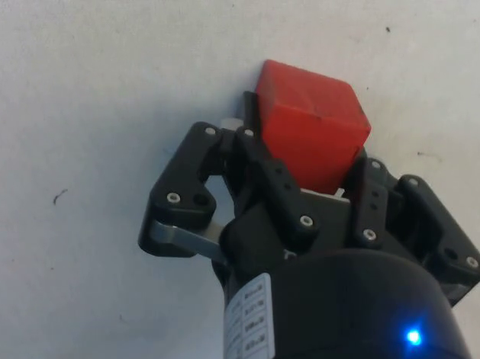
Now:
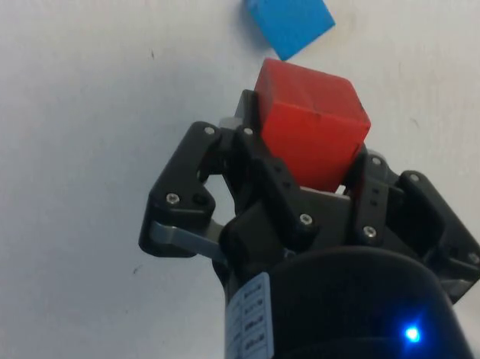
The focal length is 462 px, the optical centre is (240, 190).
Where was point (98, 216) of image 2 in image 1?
out of view
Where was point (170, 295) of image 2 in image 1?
[125, 244]
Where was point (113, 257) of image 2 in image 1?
[10, 172]
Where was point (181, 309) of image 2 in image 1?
[146, 268]
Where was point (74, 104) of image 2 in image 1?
out of view
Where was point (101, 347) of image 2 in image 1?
[20, 323]
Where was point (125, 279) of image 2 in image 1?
[40, 214]
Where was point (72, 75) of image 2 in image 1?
out of view
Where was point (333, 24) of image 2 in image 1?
out of view
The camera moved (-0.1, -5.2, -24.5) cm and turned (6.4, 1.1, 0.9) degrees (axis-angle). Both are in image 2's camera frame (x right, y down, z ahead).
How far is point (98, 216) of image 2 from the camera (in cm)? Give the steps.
In image 1: out of view, so can't triangulate
Depth by eye ≈ 49.3 cm
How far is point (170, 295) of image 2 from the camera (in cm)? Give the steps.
In image 1: (125, 244)
Lens distortion: small
Corrected for the turn = (125, 244) rotated by (-6.4, -1.1, -0.9) degrees = (114, 300)
Shift in x = 114 − 170 = -56 px
Pixels from centre = 114 − 240 = -126 px
Depth = (focal length × move right − pixels from centre × move ahead) ÷ shift = (462 × (-0.1) − (-126) × (-24.5)) ÷ (-56) = (-46.2 − 3087) ÷ (-56) = -3133.2 ÷ (-56) = 55.9 cm
